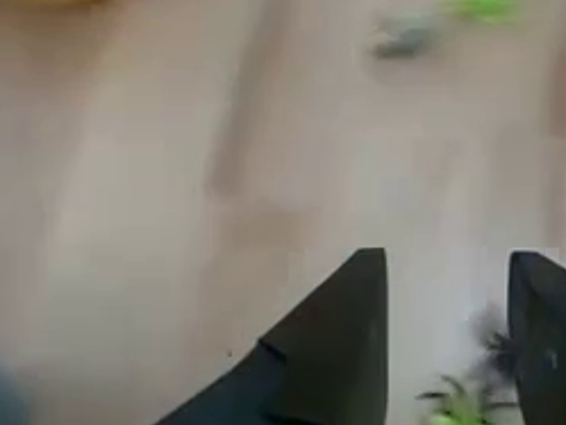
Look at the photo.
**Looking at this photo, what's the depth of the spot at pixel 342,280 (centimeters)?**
9.4 centimeters, roughly.

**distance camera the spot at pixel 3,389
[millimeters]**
Its depth is about 240 millimeters.

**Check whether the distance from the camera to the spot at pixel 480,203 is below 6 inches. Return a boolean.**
False

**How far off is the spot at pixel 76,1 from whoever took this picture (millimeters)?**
Estimated at 264 millimeters.

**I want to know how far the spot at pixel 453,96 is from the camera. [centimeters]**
25.2 centimeters from the camera.

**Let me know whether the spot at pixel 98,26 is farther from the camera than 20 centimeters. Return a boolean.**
True

